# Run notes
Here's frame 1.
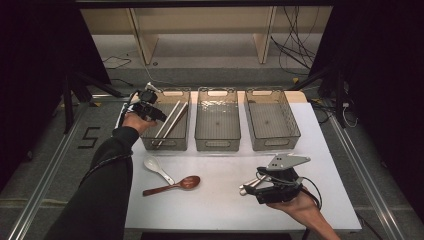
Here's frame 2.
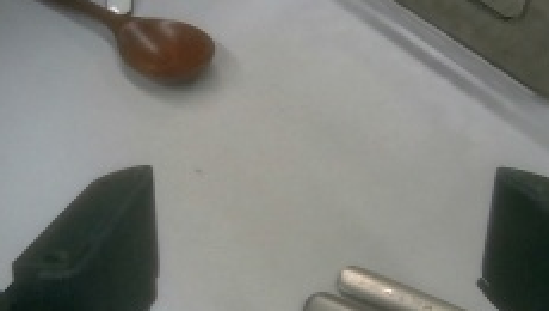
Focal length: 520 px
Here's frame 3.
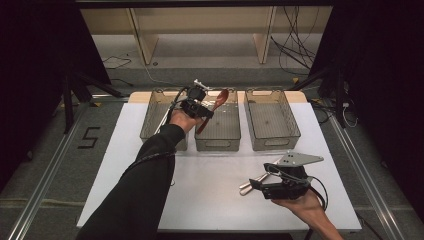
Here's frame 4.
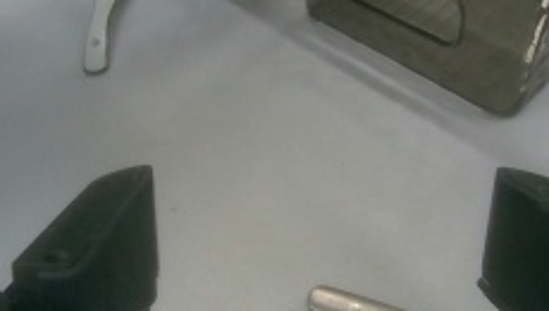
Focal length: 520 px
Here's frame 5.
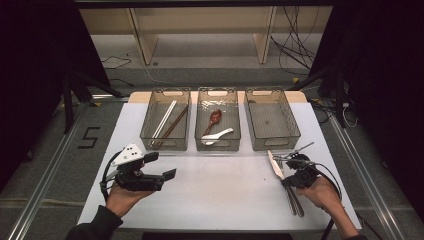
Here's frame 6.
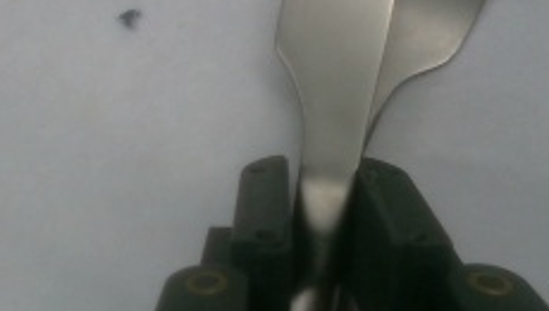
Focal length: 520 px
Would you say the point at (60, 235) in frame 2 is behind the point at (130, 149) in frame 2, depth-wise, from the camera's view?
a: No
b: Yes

a

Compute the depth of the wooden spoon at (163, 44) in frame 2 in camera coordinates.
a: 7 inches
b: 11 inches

b

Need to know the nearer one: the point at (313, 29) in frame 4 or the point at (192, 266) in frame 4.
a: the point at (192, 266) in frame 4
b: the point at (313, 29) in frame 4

a

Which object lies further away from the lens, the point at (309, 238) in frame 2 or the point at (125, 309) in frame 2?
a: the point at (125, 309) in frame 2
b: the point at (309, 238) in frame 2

b

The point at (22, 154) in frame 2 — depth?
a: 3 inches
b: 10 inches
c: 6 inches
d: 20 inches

b

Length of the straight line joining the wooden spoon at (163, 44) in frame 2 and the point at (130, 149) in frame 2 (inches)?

2 inches

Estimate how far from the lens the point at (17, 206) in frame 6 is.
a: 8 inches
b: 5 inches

b

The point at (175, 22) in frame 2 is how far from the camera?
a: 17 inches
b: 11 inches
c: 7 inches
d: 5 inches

b

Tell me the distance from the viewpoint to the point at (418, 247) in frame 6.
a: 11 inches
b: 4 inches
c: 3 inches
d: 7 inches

c

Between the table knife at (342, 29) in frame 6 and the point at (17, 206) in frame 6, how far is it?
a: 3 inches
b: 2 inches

a

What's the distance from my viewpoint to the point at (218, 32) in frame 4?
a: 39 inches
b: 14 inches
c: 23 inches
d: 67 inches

b

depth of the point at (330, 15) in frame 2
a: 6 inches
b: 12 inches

b

